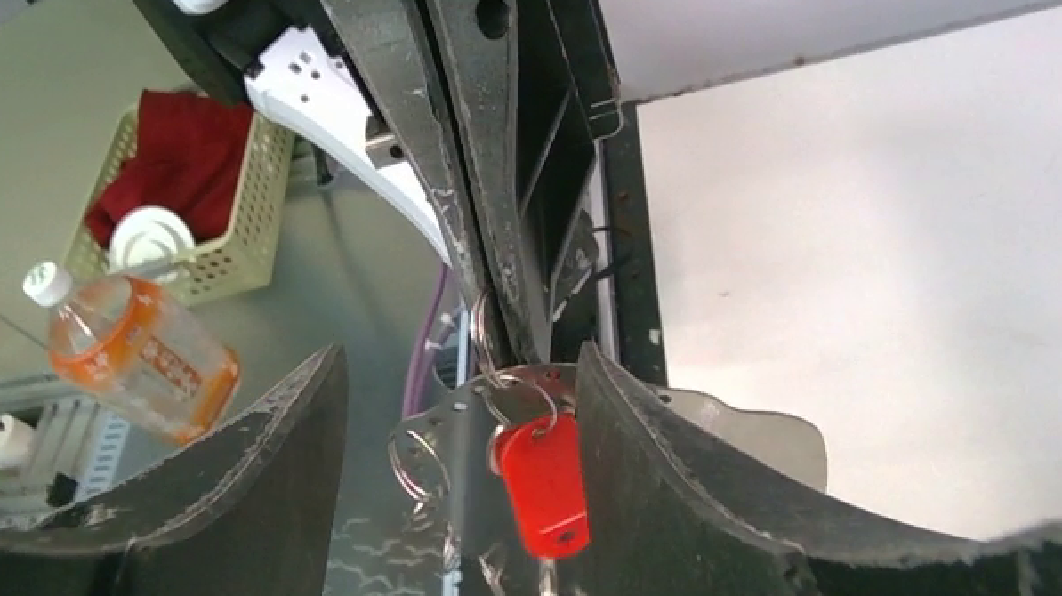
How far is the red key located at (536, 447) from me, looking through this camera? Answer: 17.7 centimetres
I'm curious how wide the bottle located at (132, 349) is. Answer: 9.6 centimetres
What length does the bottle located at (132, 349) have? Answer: 19.2 centimetres
